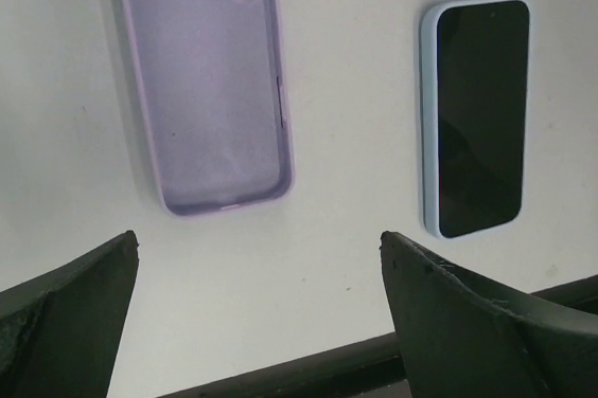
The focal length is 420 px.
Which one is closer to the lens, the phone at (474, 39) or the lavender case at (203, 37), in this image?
The lavender case.

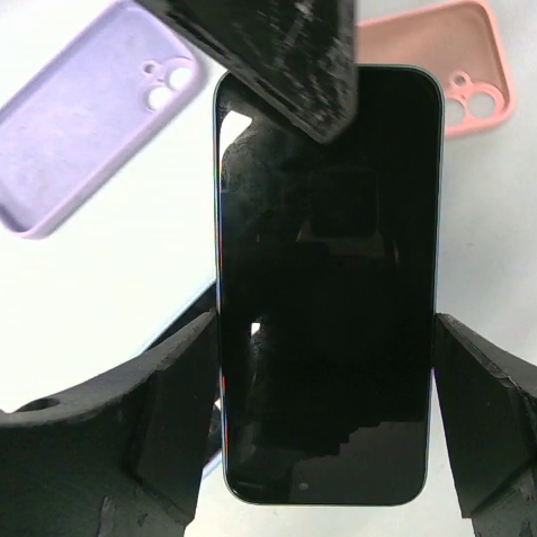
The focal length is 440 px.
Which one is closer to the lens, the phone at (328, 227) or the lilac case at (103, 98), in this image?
The phone.

